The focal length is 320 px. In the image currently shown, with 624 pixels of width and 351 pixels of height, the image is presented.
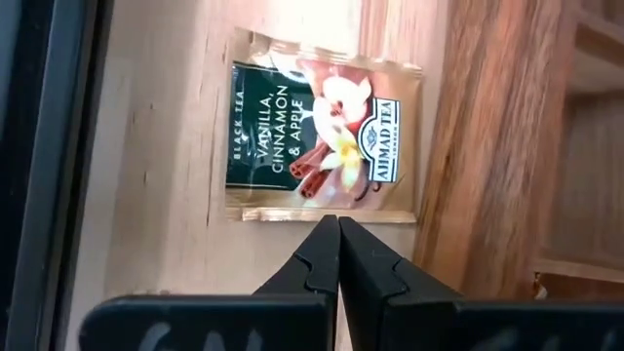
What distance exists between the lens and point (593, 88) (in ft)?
0.443

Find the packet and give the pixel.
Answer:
[322,212]

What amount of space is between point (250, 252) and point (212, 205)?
0.87 inches

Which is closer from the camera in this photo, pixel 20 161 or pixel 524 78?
pixel 20 161

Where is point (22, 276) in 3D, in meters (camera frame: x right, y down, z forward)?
(-0.077, 0.026, 0.083)

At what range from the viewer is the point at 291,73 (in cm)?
11.7

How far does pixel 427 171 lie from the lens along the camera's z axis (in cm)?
13.7

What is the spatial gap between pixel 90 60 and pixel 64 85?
0.015 meters

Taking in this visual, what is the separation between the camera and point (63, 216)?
0.297 feet

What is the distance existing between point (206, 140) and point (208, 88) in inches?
0.72

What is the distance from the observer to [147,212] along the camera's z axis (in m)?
0.105

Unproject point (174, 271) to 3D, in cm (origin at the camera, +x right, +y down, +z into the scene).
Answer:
(-4.8, 3.2, 10.8)

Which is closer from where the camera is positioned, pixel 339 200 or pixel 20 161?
pixel 20 161

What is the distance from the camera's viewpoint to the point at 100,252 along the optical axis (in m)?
0.101

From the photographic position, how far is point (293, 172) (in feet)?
0.385

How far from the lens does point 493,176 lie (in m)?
0.105

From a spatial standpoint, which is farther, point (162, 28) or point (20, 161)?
point (162, 28)
